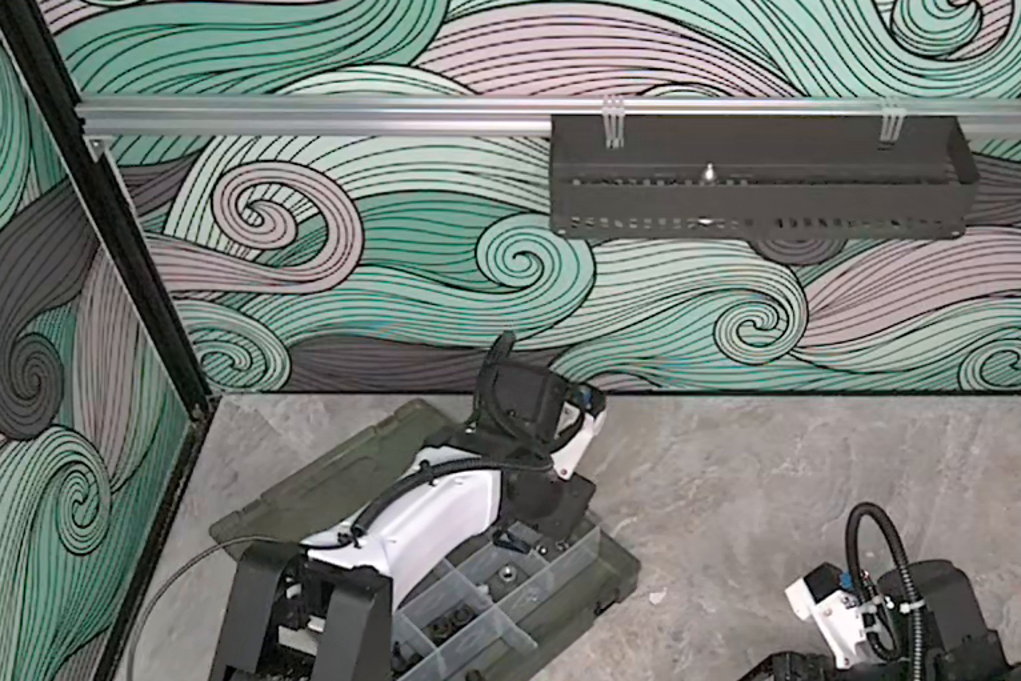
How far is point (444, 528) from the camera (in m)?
0.673
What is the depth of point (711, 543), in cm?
109.7
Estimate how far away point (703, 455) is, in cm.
118.1
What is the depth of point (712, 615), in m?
1.028
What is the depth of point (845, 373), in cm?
125.6
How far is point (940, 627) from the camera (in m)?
0.684
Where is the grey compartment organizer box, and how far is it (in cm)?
(507, 605), 97.8 cm
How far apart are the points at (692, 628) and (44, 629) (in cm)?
64.9
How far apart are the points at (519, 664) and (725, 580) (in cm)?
24.3
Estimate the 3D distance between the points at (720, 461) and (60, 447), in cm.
71.6
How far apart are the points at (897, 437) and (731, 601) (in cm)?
32.9
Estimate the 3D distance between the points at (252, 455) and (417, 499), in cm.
61.4
